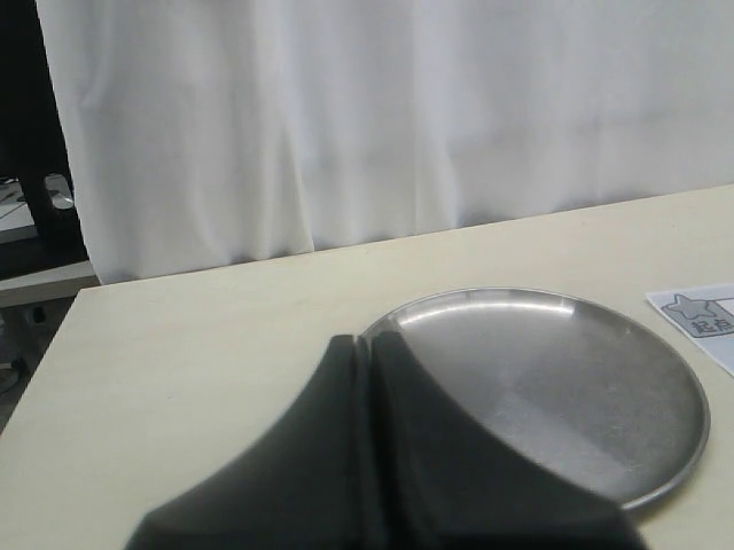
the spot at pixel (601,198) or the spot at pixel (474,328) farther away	The spot at pixel (601,198).
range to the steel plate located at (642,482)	13 inches.
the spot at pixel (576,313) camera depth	20 inches.
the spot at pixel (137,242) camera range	26 inches.
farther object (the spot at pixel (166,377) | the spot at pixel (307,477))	The spot at pixel (166,377).
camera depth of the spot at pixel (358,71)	24 inches.
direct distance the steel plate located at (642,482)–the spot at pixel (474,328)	7 inches.
